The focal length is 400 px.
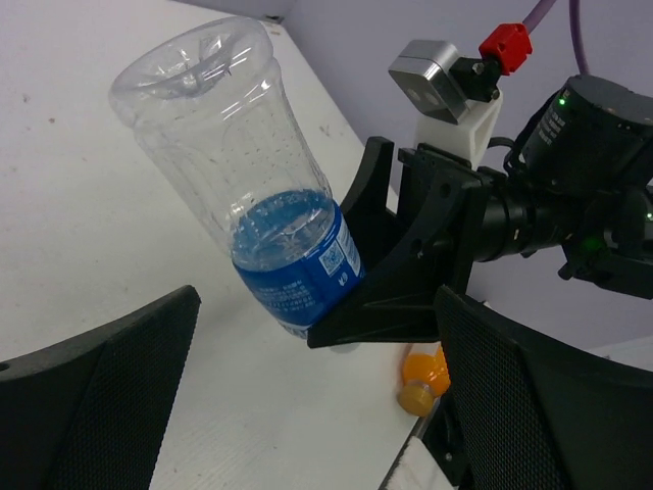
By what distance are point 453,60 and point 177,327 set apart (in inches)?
7.20

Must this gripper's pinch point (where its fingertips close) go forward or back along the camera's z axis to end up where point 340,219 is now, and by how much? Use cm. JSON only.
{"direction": "forward", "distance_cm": 6.0}

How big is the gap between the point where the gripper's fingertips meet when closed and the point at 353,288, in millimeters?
77

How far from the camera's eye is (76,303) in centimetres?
31.4

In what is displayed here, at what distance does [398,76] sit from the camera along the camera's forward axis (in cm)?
22.3

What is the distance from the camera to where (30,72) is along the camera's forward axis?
1.252ft

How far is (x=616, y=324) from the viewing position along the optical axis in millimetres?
700

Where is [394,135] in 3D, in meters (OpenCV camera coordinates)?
(0.124, -0.228, 0.804)

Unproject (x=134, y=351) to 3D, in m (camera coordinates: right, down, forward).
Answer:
(-0.058, 0.030, 0.116)

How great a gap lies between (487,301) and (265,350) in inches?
21.84

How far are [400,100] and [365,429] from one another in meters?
0.600

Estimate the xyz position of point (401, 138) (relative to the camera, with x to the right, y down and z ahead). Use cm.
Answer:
(13.8, -22.1, 79.9)

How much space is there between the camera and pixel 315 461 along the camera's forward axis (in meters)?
0.389

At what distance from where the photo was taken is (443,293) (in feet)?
0.427

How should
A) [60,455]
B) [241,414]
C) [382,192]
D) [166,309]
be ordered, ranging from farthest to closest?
[241,414], [382,192], [166,309], [60,455]

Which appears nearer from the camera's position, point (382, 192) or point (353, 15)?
point (382, 192)

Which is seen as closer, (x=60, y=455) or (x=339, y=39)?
(x=60, y=455)

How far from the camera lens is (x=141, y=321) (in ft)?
0.411

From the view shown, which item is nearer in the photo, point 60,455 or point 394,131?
point 60,455

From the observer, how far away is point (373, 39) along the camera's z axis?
0.770 m

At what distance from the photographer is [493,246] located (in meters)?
0.254

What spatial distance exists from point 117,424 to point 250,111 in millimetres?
127

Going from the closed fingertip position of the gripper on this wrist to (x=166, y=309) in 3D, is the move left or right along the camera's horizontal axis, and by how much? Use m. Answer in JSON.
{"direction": "left", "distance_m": 0.051}

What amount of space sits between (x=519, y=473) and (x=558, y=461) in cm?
1.6

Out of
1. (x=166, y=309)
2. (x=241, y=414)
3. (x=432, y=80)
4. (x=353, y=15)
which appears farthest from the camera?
(x=353, y=15)

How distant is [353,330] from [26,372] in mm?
166

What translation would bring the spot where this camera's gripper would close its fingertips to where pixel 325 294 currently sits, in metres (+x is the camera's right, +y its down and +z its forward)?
(0.004, 0.000, 0.065)
